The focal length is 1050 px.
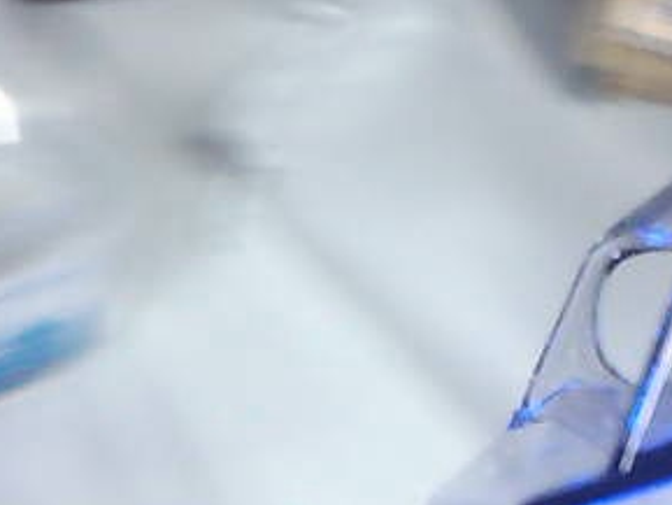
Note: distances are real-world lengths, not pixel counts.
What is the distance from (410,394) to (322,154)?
9.7 centimetres

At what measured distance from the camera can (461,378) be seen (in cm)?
34.1

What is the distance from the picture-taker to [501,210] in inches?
14.97

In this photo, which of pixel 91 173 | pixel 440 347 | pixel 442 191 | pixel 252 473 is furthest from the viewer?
pixel 442 191

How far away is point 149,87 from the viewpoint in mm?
387

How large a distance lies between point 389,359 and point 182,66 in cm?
13.5

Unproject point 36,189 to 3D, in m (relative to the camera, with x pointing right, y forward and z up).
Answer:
(-0.070, 0.266, 0.015)

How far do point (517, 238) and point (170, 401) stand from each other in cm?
13.4

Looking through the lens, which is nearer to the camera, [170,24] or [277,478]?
[277,478]

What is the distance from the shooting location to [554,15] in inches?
17.39

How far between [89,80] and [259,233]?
3.27 inches

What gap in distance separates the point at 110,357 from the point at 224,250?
0.168 ft

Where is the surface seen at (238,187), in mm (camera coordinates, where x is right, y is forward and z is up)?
(-33, 369, 22)

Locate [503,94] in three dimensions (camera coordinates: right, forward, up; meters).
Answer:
(0.066, 0.412, 0.063)

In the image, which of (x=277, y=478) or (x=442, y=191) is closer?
(x=277, y=478)

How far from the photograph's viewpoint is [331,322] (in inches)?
13.60

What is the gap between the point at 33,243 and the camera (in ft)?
0.882

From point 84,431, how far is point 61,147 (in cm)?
9.0

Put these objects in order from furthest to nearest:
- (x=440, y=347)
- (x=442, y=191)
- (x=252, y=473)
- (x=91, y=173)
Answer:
(x=442, y=191)
(x=440, y=347)
(x=252, y=473)
(x=91, y=173)

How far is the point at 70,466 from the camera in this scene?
1.015 feet

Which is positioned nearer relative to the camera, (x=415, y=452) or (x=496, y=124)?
(x=415, y=452)

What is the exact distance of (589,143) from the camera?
40.5cm

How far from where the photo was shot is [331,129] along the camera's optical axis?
0.388 metres
